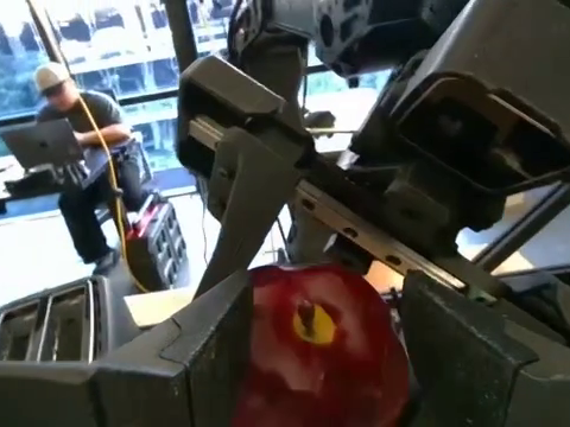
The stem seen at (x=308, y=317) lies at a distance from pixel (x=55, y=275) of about 112.5 in.
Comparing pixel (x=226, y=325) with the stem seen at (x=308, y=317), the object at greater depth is the stem seen at (x=308, y=317).
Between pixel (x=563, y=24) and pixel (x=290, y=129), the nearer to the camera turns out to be pixel (x=563, y=24).
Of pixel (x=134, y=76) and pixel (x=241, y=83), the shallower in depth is pixel (x=241, y=83).
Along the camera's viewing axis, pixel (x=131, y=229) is 79.6 in out.
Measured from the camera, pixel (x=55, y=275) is 98.5 in away.
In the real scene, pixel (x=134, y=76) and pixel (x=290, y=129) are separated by 131.4 in, point to point.
